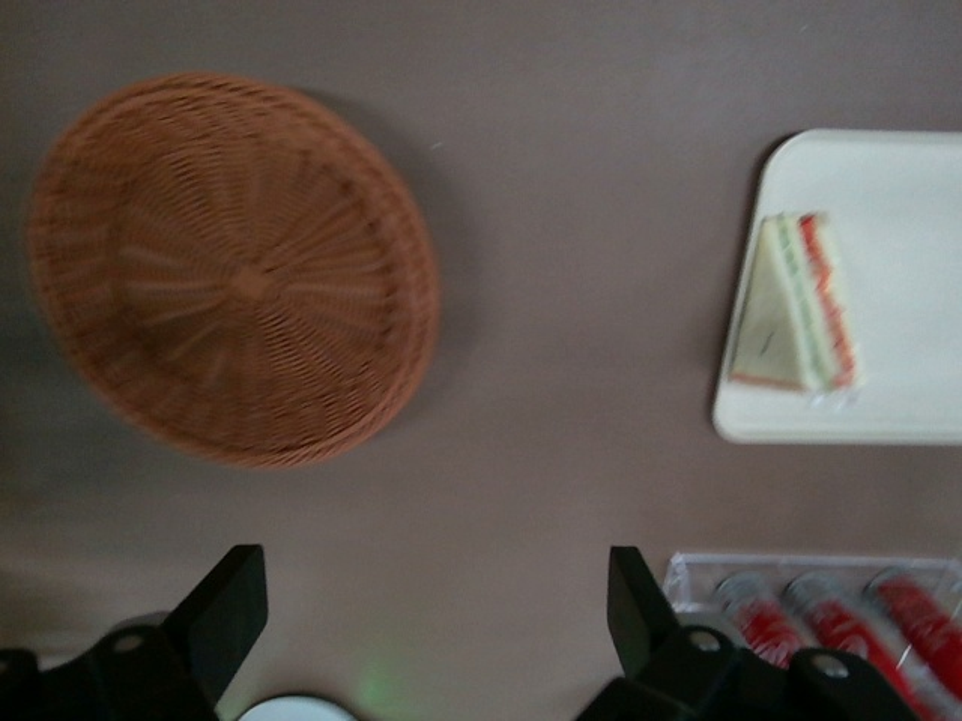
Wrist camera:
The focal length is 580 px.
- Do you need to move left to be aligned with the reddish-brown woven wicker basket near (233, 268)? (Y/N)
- Y
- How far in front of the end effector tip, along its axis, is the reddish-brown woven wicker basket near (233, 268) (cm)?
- approx. 31cm
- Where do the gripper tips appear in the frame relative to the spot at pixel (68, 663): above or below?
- above
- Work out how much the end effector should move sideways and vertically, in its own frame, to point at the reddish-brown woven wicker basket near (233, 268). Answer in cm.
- left 18cm, up 8cm
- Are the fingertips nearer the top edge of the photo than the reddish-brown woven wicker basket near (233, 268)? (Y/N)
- N
